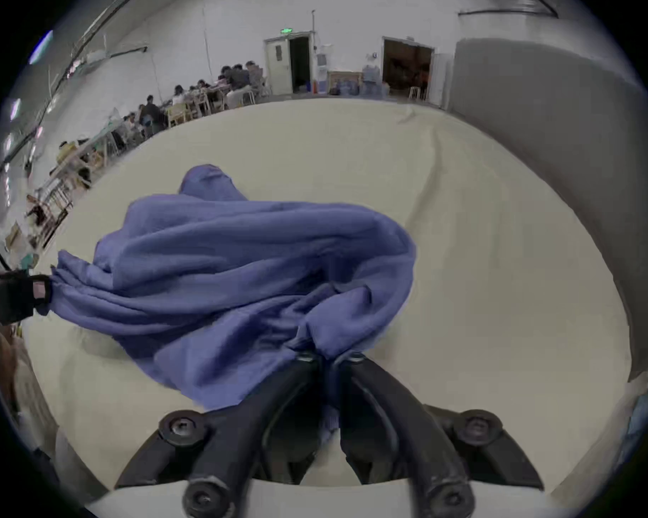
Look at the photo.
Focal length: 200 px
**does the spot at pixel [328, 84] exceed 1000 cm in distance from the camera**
no

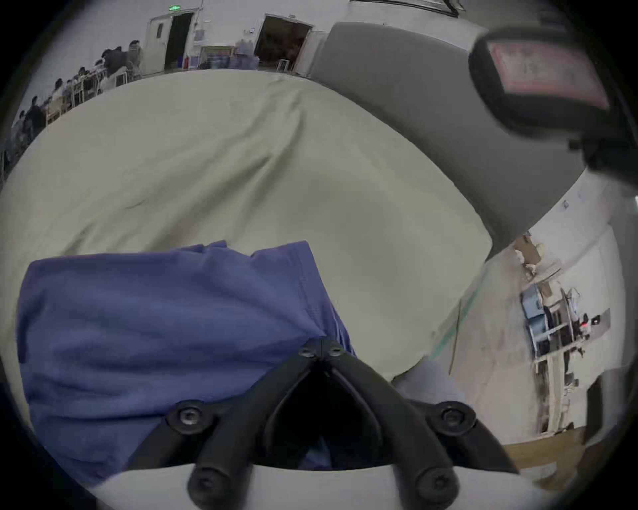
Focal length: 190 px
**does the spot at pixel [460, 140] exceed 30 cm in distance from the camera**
yes

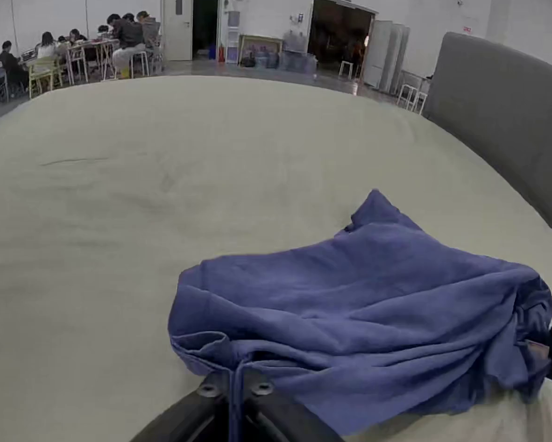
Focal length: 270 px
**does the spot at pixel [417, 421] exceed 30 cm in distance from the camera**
no

